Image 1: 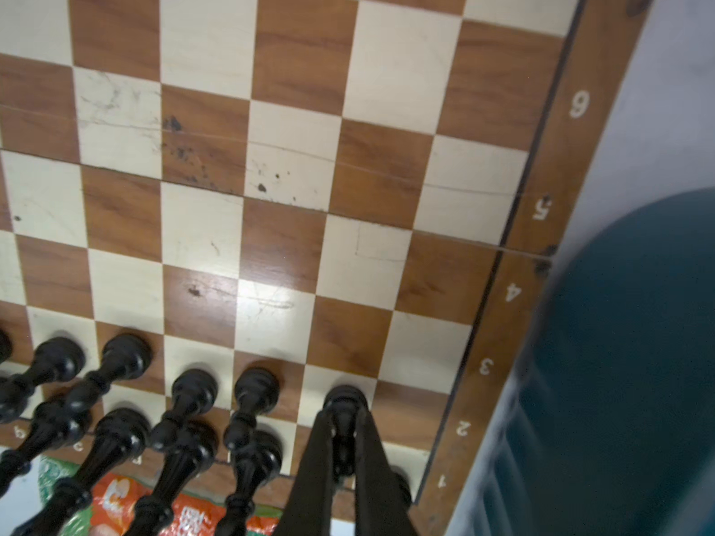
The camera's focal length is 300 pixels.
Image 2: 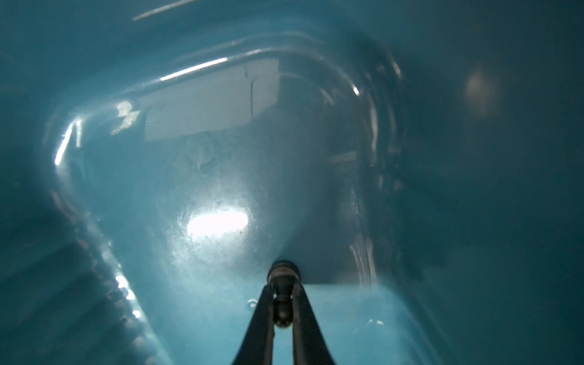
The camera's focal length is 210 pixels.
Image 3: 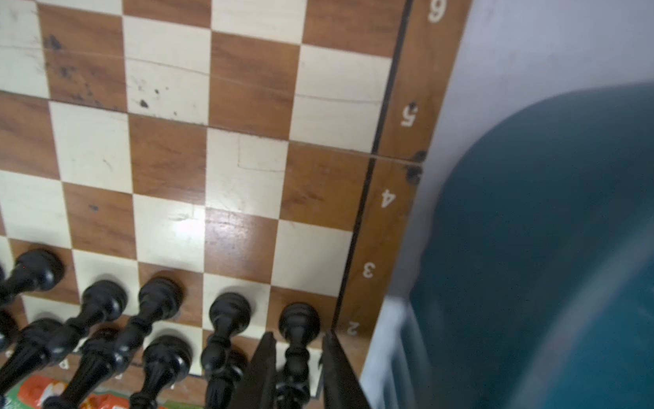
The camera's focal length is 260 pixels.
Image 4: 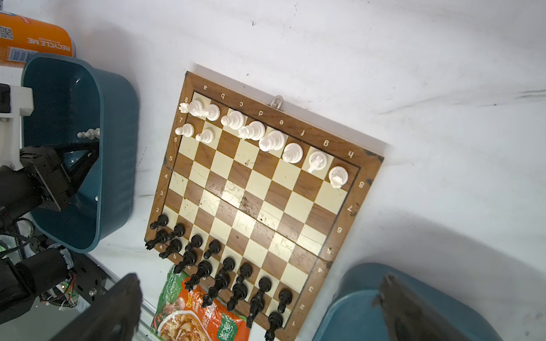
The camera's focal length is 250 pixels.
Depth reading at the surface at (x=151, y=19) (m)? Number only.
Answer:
0.303
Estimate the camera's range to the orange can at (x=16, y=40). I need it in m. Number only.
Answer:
0.282
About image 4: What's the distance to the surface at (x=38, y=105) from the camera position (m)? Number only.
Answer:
0.334
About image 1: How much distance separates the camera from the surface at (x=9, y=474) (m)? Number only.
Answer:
0.095
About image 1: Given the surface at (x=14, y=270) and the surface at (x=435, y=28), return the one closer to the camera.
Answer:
surface at (x=435, y=28)
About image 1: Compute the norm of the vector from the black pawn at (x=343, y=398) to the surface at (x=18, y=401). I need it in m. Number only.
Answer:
0.102
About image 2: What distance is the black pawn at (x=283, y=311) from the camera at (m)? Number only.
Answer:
0.085
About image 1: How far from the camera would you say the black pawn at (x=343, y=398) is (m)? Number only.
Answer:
0.105
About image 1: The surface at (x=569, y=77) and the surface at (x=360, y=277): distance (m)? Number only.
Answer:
0.073
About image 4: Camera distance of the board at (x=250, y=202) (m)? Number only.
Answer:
0.292
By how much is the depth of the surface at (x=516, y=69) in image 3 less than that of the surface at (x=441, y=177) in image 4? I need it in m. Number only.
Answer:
0.149
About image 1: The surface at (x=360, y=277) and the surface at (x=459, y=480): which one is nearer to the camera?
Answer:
surface at (x=360, y=277)
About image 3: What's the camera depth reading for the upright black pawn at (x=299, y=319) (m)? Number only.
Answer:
0.097
